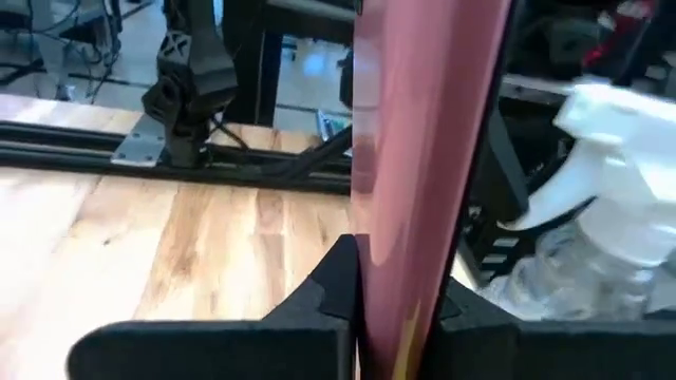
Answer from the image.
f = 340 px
### Quick one: the spot at pixel <161, 92> or the spot at pixel <74, 117>, which is farther out from the camera?
A) the spot at pixel <74, 117>
B) the spot at pixel <161, 92>
A

### Quick one: the spot at pixel <219, 167> or the spot at pixel <124, 44>, which is farther out from the camera?
A) the spot at pixel <124, 44>
B) the spot at pixel <219, 167>
A

### Quick one: the spot at pixel <605, 98> or the spot at pixel <187, 100>, which is farther out from the camera?
A) the spot at pixel <605, 98>
B) the spot at pixel <187, 100>
B

### How far into the scene is the spot at pixel <380, 277>, counting from the camera?
A) 21.3 cm
B) 6.4 cm
C) 3.5 cm
D) 11.7 cm
B

